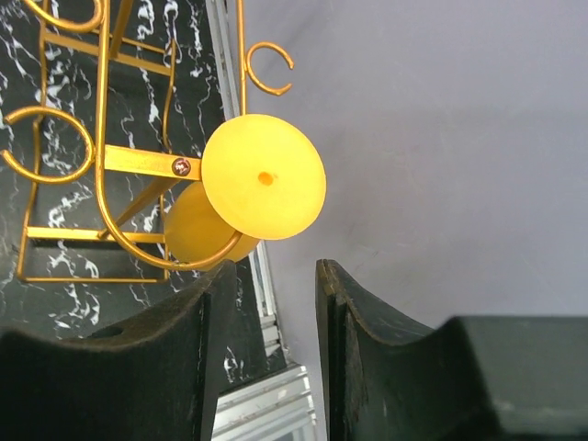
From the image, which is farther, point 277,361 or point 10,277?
point 277,361

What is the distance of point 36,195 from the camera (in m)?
0.43

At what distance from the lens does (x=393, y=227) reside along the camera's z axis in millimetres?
366

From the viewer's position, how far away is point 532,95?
24.3 cm

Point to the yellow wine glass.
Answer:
(263,177)

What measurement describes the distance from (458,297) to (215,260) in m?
0.22

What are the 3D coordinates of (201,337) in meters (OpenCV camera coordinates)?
(-0.022, 0.027, 0.087)

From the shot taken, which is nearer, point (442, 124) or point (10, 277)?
point (442, 124)

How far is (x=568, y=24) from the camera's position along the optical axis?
22.3cm

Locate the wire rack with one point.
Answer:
(138, 161)

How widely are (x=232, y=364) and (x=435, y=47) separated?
466 millimetres

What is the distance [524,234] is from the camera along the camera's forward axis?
259 mm

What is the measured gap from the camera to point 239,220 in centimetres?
19.4

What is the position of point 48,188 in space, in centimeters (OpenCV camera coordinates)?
(-29.9, -4.3, 43.4)

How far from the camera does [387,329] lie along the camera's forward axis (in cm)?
7.3

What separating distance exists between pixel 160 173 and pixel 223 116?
424mm

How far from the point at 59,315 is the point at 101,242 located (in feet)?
0.32

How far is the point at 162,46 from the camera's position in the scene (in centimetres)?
53.8

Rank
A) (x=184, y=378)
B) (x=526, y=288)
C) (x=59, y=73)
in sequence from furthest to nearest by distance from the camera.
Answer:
(x=59, y=73) > (x=526, y=288) > (x=184, y=378)
